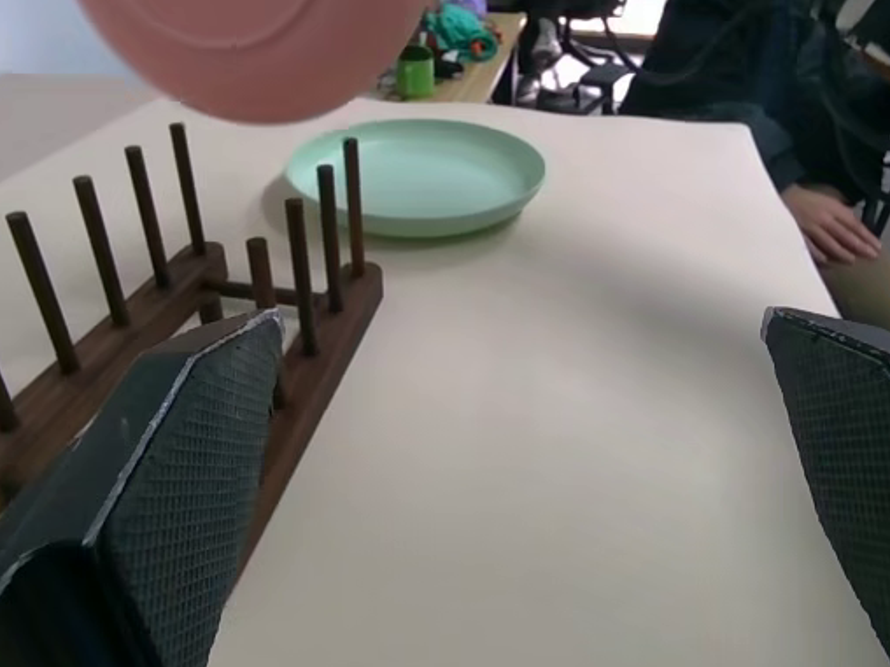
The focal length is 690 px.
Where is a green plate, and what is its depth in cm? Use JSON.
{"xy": [435, 177], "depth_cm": 54.9}
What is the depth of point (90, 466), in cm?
6.2
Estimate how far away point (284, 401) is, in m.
0.298
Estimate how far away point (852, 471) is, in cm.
8.0
